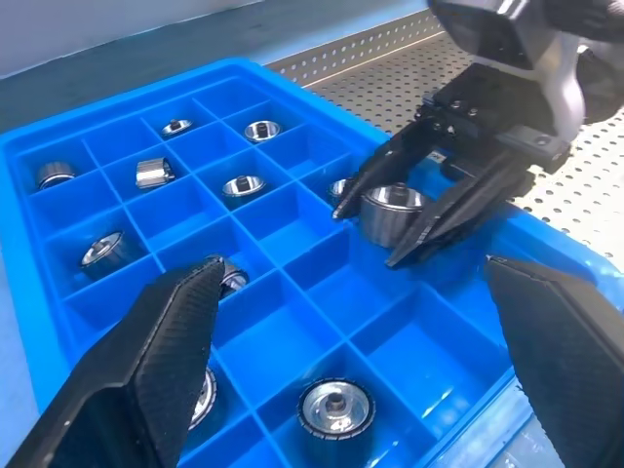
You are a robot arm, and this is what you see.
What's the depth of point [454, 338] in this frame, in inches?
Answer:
Point [454, 338] sits about 7.8 in away.
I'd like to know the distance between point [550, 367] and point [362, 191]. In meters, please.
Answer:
Roughly 0.148 m.
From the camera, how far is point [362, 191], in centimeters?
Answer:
Somewhere near 21.2 cm.
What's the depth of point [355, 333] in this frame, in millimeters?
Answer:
The camera is 189 mm from point [355, 333].
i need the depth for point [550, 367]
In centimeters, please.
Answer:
About 7.5 cm from the camera.
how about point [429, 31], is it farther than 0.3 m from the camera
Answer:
Yep
